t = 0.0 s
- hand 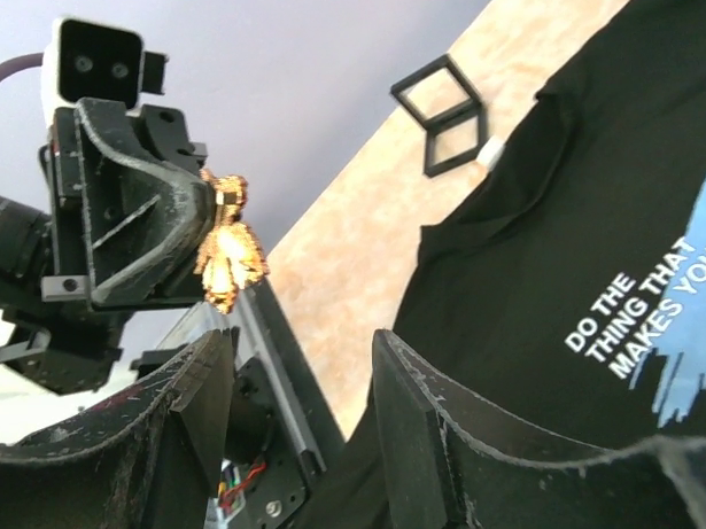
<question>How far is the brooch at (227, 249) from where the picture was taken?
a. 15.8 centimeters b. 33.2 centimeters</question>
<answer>a</answer>
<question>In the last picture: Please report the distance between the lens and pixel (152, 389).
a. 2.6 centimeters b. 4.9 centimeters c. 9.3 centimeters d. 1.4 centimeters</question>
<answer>c</answer>
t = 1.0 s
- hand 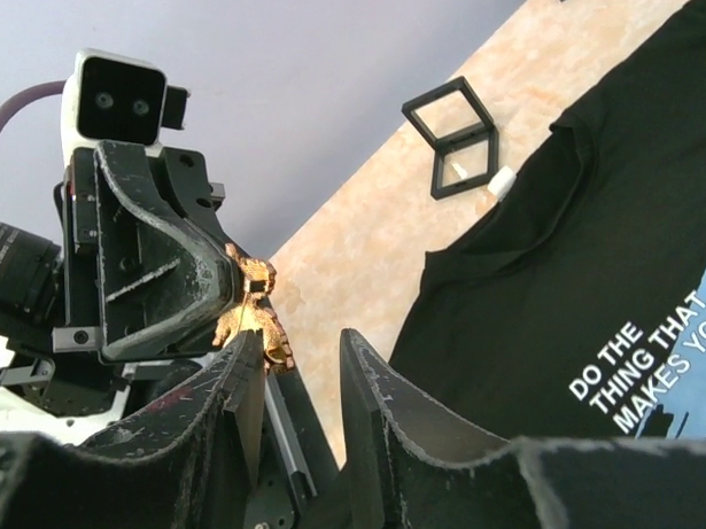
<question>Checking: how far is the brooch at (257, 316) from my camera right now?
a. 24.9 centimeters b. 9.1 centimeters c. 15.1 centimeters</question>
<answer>c</answer>
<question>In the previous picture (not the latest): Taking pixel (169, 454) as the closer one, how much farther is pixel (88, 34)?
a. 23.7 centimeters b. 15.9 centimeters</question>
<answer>b</answer>
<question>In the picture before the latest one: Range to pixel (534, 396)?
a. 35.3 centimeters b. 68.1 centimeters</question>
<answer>a</answer>
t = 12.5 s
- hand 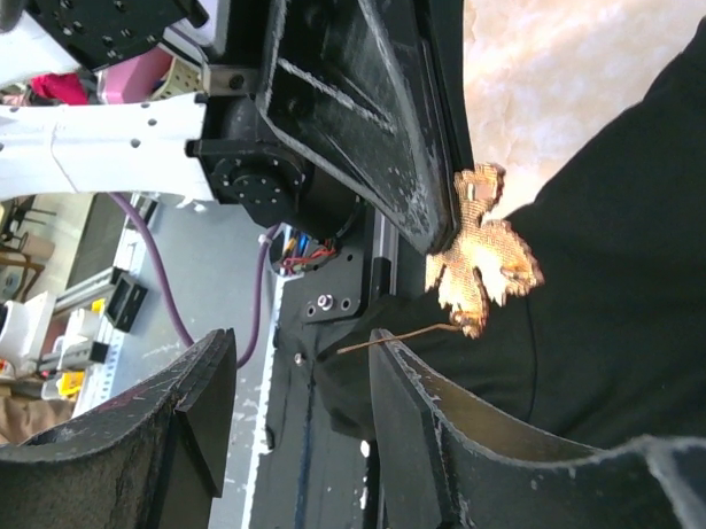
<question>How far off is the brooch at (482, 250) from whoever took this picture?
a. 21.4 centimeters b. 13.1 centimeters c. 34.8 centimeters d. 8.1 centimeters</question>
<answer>b</answer>
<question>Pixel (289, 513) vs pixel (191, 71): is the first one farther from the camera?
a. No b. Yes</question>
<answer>a</answer>
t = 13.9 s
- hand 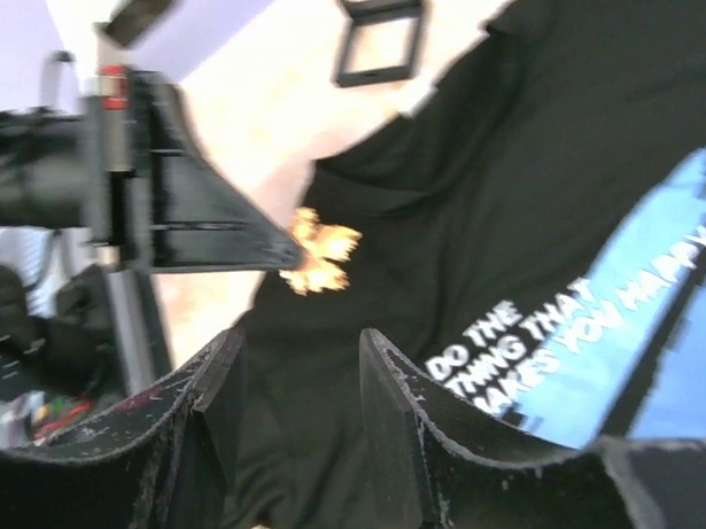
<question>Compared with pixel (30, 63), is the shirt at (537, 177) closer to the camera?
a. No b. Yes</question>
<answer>b</answer>
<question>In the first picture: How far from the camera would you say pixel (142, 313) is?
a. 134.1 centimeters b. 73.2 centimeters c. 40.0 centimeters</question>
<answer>b</answer>
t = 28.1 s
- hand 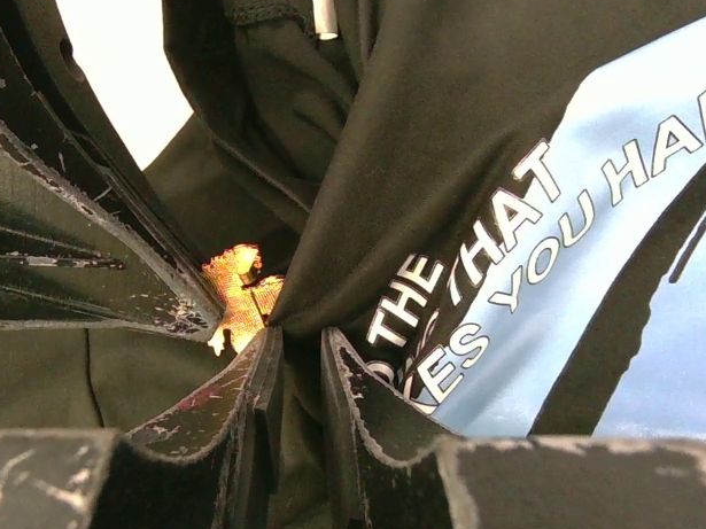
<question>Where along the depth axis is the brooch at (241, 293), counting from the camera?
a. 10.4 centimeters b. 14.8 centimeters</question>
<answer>b</answer>
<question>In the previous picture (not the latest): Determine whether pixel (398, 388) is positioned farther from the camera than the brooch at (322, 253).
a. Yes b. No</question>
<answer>b</answer>
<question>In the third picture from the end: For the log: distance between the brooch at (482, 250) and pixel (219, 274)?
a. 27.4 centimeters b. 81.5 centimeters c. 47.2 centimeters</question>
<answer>c</answer>
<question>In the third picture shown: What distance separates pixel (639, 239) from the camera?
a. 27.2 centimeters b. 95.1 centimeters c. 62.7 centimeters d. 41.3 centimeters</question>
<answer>a</answer>
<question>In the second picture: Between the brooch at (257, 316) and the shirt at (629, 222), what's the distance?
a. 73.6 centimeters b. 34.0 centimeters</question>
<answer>b</answer>
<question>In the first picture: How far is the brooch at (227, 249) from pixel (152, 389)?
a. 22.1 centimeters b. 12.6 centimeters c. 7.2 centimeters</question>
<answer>c</answer>
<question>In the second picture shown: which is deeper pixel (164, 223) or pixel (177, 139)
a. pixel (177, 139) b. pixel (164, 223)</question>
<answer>a</answer>
